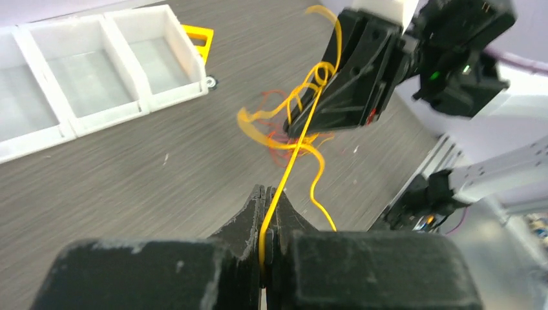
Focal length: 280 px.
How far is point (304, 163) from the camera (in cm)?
63.0
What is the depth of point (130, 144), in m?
0.50
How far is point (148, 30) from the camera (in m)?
0.56
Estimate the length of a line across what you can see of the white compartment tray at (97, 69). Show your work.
True size ≈ 19.1 cm
Edge pixels: (70, 18), (106, 127)
Size in the image = sqrt((106 - 70)^2 + (127 - 18)^2) = 115 px
